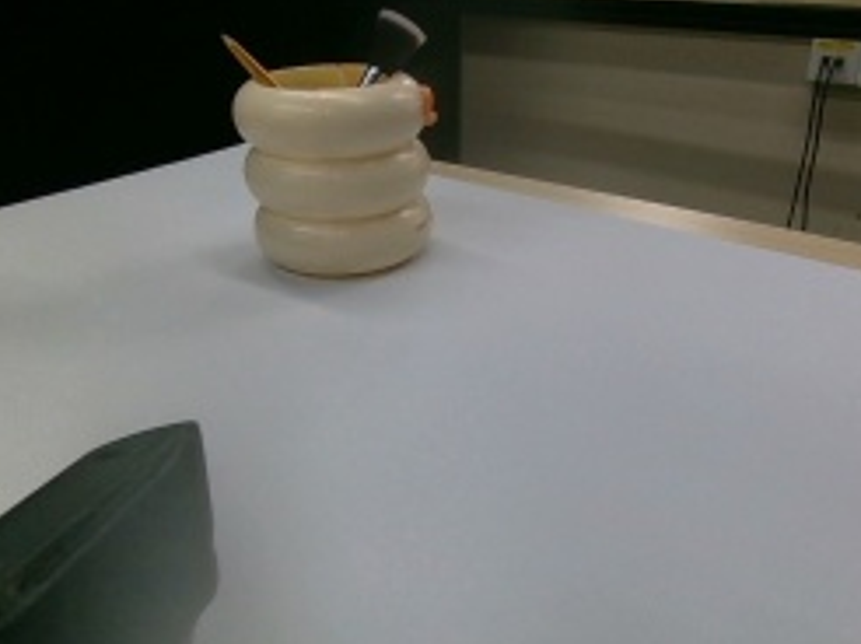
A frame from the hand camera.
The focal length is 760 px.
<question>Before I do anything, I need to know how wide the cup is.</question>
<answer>About 0.098 m.</answer>
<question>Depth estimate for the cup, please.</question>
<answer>About 0.387 m.</answer>
